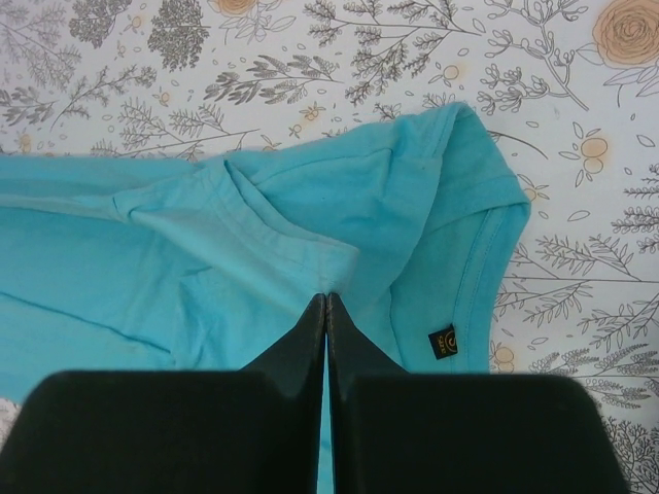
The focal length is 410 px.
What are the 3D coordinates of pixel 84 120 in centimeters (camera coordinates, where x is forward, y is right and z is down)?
(35.8, -21.9, -11.7)

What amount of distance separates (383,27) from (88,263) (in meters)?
0.304

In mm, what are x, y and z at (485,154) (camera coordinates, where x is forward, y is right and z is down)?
(239, 92, -57)

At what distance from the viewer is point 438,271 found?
252mm

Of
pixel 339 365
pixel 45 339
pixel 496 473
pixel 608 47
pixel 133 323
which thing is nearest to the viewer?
pixel 496 473

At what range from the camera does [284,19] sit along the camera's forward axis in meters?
0.289

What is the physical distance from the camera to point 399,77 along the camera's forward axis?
26.2 cm

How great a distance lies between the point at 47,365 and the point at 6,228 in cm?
13.2

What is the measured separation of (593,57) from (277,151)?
198 millimetres

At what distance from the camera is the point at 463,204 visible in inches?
9.55

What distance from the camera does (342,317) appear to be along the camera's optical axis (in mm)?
117

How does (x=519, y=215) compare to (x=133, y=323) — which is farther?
(x=133, y=323)

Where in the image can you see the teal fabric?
(257, 237)

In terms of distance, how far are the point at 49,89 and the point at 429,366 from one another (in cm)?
41.0

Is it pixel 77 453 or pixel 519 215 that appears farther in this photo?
pixel 519 215

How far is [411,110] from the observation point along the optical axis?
0.260 meters

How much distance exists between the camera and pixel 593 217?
8.95 inches

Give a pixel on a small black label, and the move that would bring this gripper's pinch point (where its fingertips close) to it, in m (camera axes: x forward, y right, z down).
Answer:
(443, 342), offset (0.096, 0.070, 0.036)

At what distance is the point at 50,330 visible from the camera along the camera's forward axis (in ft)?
1.210
